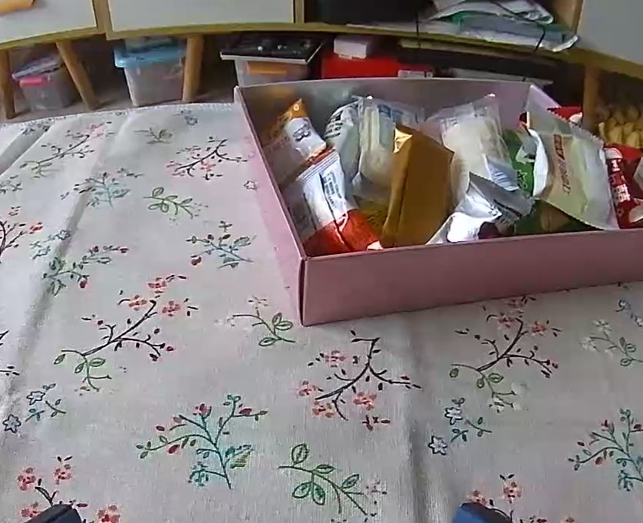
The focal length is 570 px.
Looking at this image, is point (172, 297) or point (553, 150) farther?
point (553, 150)

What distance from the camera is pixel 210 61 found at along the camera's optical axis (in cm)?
117.8

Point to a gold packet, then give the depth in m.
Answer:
(413, 188), 0.315 m

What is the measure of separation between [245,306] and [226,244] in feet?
0.173

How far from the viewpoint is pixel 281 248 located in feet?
1.011

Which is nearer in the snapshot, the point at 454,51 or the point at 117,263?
the point at 117,263

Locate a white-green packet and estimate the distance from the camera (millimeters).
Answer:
[575, 177], 324 millimeters

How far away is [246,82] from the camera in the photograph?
1.164m

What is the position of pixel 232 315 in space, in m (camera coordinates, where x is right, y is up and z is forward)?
(-0.046, -0.028, 0.295)

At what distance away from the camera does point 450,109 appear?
0.451 m

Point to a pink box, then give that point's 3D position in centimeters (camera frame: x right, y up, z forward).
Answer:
(486, 276), at (8.9, -0.6, 30.0)

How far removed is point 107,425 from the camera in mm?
241

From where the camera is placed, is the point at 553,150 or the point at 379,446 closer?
the point at 379,446

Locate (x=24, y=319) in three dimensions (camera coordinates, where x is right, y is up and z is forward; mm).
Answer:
(-165, -27, 288)

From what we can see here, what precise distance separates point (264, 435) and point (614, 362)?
0.198 meters

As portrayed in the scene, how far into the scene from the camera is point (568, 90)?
4.048 ft

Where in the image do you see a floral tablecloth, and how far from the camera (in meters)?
[118, 353], 0.273 meters

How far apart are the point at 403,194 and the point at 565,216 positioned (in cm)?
10.1

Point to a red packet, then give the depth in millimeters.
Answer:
(628,192), 327 millimeters

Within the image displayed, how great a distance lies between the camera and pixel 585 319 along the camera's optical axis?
0.312m

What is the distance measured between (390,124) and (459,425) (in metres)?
0.204

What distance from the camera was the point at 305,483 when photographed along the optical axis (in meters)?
0.225
